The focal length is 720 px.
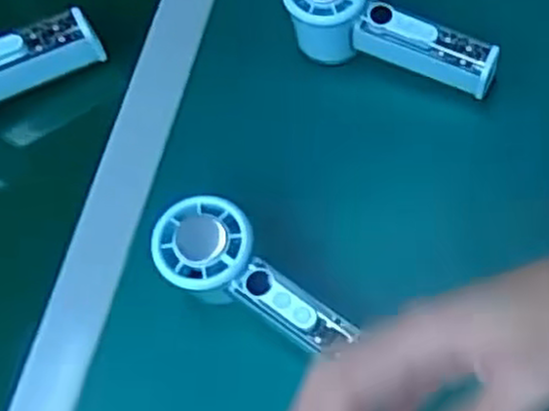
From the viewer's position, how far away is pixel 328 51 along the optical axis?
524 mm

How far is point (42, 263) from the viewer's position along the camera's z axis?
85.2 centimetres

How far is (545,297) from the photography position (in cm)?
28.6

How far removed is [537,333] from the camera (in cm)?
27.8

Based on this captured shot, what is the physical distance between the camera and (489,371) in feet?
0.903

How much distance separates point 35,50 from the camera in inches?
22.34

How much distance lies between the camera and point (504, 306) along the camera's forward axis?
0.288 metres
